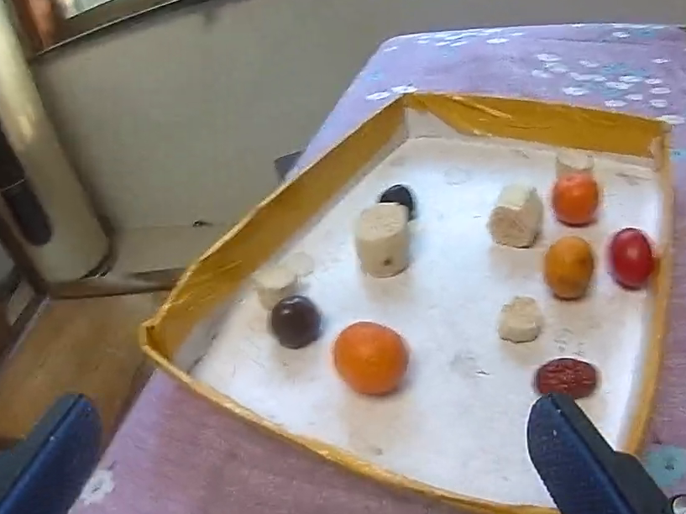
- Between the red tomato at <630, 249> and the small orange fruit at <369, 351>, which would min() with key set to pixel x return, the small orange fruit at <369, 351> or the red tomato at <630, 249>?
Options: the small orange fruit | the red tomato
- the small orange fruit
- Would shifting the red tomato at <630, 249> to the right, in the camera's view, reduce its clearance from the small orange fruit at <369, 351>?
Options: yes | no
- no
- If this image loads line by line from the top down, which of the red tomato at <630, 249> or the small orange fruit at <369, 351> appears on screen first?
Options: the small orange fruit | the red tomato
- the red tomato
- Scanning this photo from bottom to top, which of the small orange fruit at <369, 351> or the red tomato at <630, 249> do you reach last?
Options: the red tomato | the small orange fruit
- the red tomato
